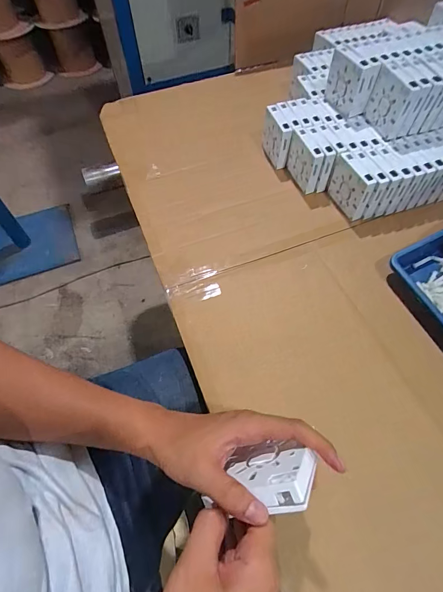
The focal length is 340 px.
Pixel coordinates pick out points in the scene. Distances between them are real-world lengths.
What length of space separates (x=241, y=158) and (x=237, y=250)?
25.9 centimetres

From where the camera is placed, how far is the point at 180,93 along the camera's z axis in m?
0.90

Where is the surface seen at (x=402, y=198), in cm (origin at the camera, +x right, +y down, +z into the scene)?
(32.0, -17.2, 60.0)

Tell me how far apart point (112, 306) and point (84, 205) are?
62.2 centimetres

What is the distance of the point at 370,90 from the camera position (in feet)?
1.97

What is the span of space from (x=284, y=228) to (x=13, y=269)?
1.36 meters

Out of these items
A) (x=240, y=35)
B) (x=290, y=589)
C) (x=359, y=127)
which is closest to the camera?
(x=290, y=589)

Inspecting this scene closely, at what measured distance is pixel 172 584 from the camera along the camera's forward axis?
0.704ft

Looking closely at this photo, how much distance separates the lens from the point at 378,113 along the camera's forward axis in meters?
0.61

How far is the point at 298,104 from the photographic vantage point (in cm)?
67.0

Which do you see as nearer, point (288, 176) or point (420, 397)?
point (420, 397)

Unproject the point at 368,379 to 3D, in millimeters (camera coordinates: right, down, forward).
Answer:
(199, 113, 458)

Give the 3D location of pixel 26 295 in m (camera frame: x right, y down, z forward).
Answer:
(-0.831, -0.001, 1.442)

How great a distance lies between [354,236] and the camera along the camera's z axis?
612mm

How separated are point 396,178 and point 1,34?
2.61 m

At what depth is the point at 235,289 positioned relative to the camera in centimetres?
55.3

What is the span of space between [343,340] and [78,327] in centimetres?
115.8

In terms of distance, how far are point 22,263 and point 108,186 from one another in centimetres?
51.6

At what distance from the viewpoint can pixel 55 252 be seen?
1.53m

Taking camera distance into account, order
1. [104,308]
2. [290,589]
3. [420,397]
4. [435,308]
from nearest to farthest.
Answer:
[290,589] → [420,397] → [435,308] → [104,308]

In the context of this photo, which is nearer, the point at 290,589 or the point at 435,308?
the point at 290,589

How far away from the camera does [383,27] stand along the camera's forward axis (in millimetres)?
824
